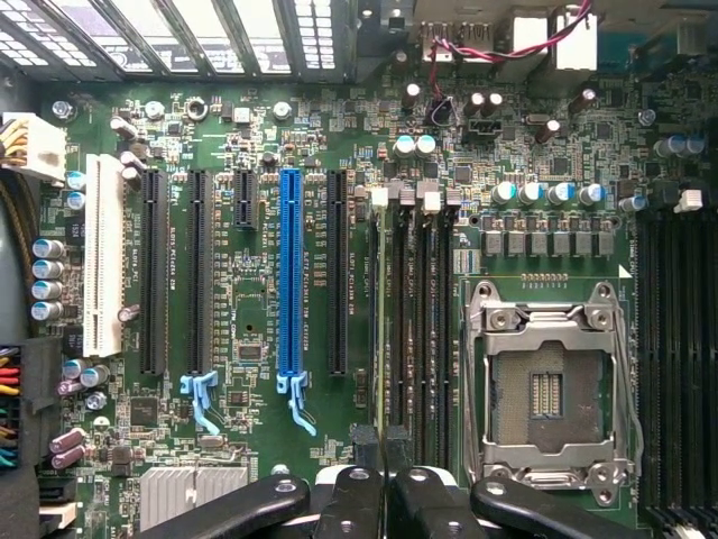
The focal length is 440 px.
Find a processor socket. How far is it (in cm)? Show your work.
Position in the image: (551, 387)
Opposite edges: (464, 392), (629, 394)
Size in the image = √((629 − 464)² + (394 − 392)²) = 165 px
Real size ≈ 7.8 cm
Depth = focal length × real size / size in the image = 440 × 7.8 / 165 = 20.8 cm
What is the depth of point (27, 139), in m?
0.177
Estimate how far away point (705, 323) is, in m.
0.204
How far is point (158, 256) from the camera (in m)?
0.194
